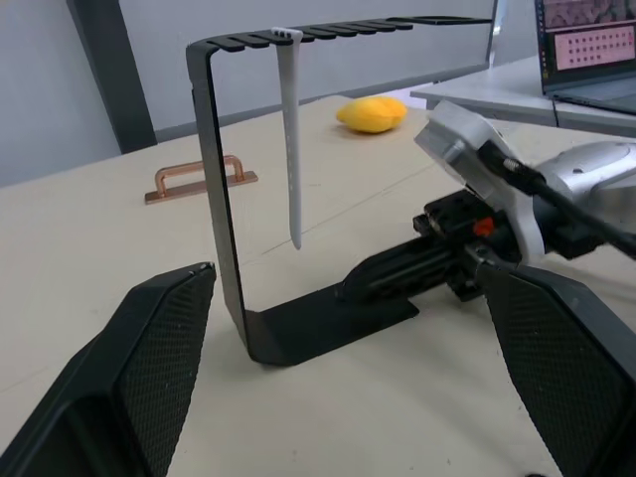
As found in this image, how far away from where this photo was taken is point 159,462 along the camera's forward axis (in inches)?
2.71

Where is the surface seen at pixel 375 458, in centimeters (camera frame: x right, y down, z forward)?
(2.7, 10.0, 17.7)

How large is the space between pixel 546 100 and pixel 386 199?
69.8 centimetres

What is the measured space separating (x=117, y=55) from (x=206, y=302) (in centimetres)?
75.3

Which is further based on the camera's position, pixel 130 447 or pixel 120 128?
pixel 120 128

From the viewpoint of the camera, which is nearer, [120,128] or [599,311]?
[599,311]

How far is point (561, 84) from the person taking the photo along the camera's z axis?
0.876 metres

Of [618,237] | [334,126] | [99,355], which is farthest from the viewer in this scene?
[334,126]

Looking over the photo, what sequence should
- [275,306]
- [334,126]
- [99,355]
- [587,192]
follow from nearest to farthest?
[99,355] → [587,192] → [275,306] → [334,126]

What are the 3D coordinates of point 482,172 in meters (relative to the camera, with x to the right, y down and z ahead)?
(0.085, -0.034, 0.199)

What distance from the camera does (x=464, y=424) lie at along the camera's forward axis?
188 mm

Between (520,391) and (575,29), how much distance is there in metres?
1.026

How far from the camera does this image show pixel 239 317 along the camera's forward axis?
0.660ft

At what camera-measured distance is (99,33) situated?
65.6 centimetres

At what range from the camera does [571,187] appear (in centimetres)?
21.7

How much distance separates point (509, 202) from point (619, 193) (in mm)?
69

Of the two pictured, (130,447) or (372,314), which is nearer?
(130,447)

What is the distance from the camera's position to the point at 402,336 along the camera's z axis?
0.241m

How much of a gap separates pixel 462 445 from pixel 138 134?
0.761 metres

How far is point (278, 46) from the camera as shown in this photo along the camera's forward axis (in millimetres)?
163

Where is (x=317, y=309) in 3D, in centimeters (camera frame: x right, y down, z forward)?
(0.1, 4.7, 26.3)

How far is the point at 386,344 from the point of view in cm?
23.6

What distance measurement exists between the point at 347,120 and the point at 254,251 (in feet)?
1.165
